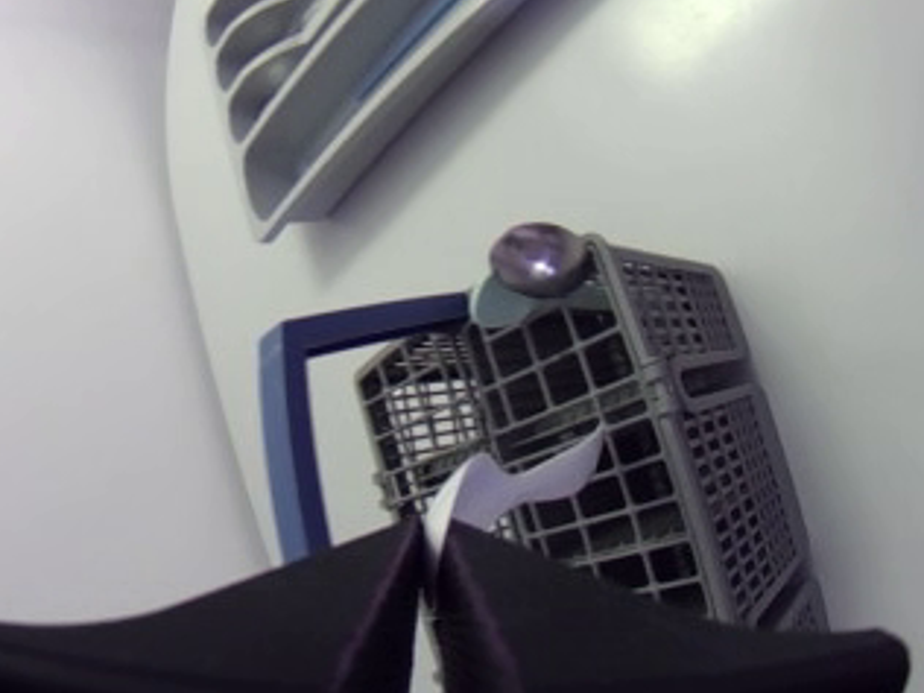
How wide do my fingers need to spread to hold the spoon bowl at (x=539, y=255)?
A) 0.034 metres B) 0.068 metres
A) 0.034 metres
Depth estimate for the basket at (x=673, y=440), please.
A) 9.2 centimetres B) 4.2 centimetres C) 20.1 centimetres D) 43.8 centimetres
C) 20.1 centimetres
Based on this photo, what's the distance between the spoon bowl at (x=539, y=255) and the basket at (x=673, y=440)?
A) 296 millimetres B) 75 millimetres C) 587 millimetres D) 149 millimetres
B) 75 millimetres
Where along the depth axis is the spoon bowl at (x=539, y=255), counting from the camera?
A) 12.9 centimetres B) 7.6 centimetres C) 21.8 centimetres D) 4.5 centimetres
C) 21.8 centimetres
